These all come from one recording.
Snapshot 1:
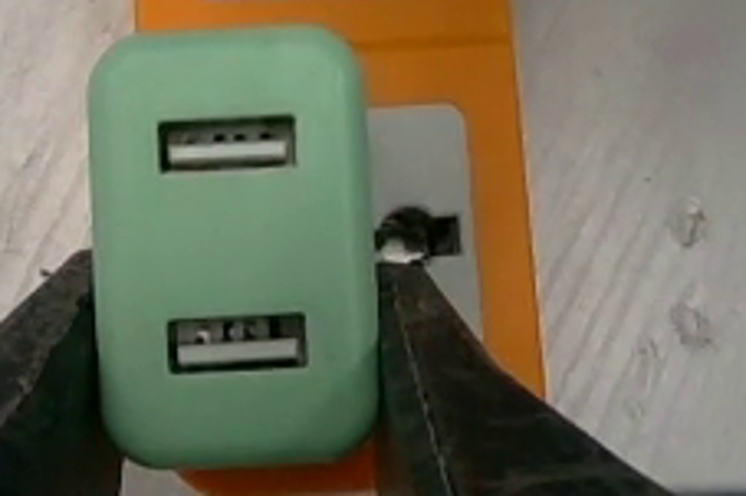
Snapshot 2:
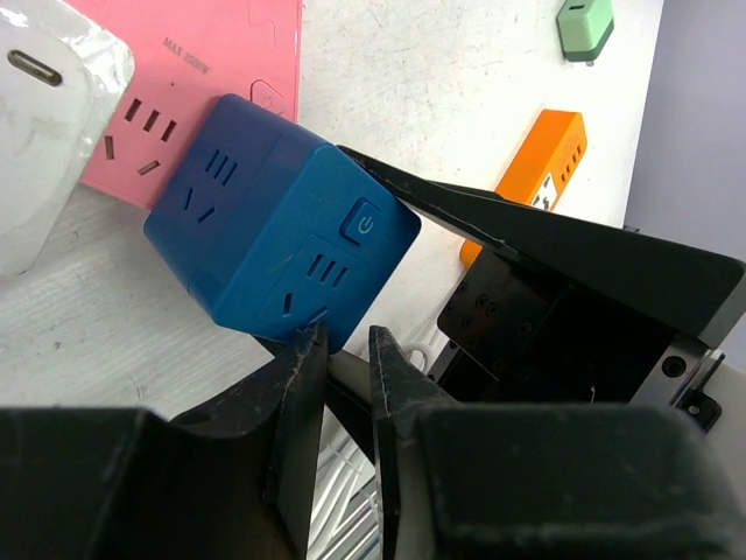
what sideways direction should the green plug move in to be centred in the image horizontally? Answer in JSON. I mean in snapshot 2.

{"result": "left"}

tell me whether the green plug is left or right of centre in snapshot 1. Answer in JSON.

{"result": "left"}

